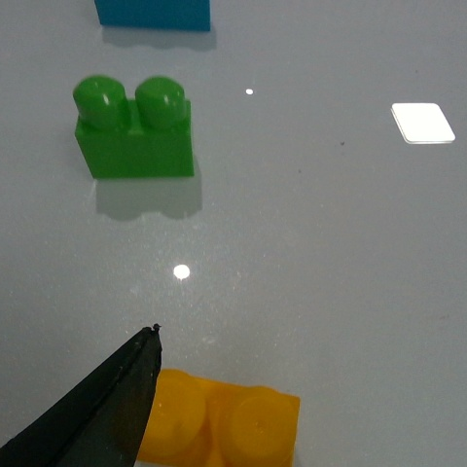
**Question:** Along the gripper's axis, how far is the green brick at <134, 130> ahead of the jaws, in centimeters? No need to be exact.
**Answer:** Looks like 14 centimeters.

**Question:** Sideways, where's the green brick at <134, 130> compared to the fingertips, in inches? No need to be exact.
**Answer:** About 3 inches to the left.

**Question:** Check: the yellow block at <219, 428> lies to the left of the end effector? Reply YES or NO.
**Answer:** YES

